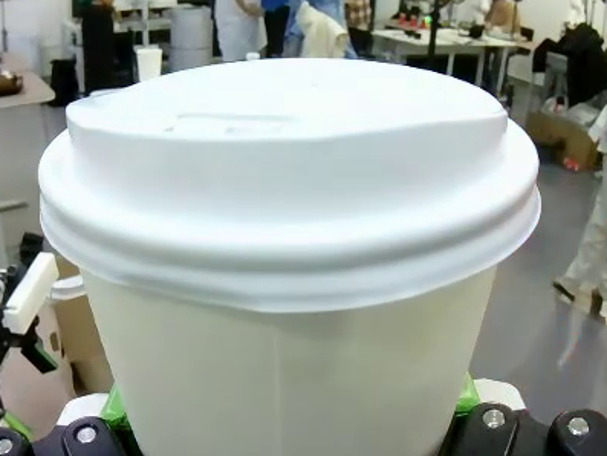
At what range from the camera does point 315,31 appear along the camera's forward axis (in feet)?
8.724

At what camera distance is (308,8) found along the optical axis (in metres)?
2.656

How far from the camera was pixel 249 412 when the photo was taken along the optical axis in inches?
3.05

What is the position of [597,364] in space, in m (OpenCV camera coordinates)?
(1.279, 0.599, 2.144)

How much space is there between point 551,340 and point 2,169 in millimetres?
3312

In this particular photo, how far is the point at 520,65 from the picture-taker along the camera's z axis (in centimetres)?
590.2

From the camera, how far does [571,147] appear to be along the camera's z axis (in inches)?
165.71

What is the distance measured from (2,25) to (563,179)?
224.14 inches

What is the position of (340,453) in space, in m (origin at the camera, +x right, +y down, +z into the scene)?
(0.006, 0.036, 0.084)

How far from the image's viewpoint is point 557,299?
259.6 centimetres

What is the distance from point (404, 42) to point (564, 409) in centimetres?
268.7

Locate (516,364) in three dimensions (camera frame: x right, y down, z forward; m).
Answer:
(0.889, 0.571, 2.167)

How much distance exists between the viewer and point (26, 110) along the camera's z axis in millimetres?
4353

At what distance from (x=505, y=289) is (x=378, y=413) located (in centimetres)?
278.7

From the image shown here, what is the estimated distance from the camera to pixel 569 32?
12.908 feet

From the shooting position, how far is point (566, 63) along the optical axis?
12.822ft
